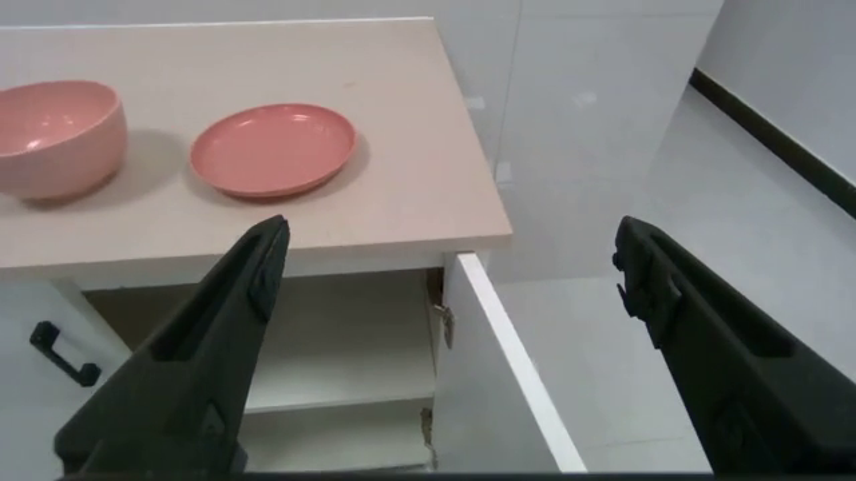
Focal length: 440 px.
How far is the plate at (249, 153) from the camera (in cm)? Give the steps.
Physical size ≈ 16.7 cm
Edges: (190, 156), (355, 148)
Size in pixels = √((355 − 190)² + (156 − 148)²) = 165 px
Depth = focal length × physical size ÷ size in pixels = 440 × 16.7 ÷ 165 = 44.5 cm
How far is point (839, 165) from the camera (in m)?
1.481
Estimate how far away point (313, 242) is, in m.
0.369
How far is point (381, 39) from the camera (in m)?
0.721
